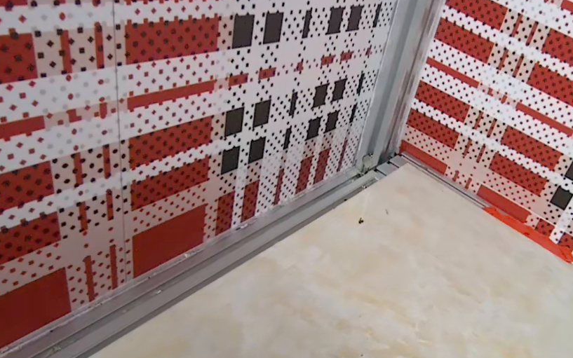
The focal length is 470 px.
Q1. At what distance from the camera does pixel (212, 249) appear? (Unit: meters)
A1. Around 0.448 meters.

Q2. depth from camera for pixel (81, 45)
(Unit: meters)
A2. Around 0.294 meters.

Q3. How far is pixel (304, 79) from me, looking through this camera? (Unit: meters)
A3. Around 0.452 meters.

